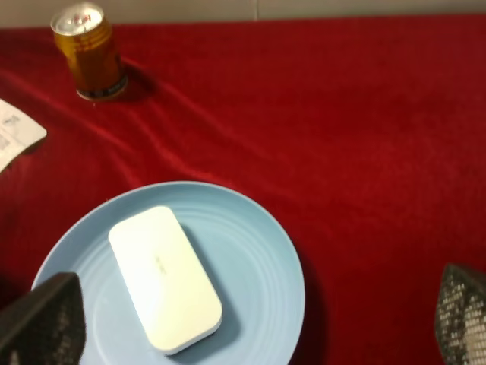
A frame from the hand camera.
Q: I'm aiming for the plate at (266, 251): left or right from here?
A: Right
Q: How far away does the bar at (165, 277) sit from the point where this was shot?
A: 38.3 cm
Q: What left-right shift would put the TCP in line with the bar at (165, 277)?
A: Left by 6.1 cm
